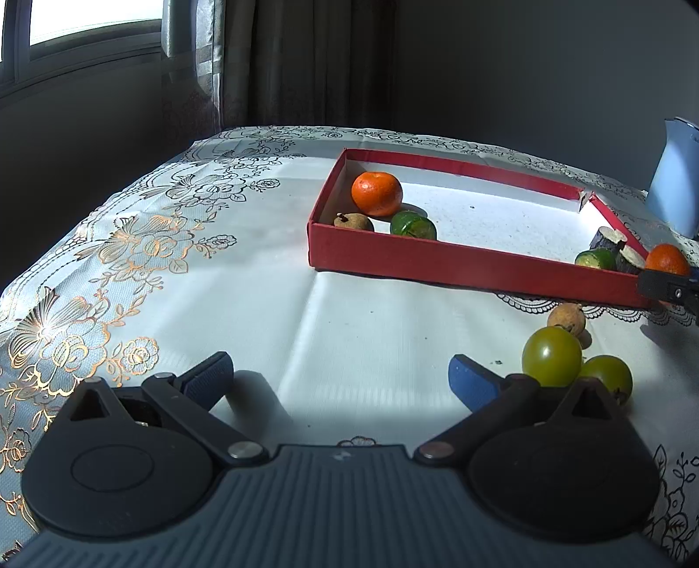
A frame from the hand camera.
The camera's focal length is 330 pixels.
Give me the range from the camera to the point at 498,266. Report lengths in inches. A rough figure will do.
8in
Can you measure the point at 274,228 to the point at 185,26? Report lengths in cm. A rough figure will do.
62cm
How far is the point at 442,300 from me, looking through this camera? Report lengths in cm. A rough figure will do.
21cm
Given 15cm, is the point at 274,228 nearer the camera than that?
no
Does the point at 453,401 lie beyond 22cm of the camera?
no
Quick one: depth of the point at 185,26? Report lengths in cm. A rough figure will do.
48cm
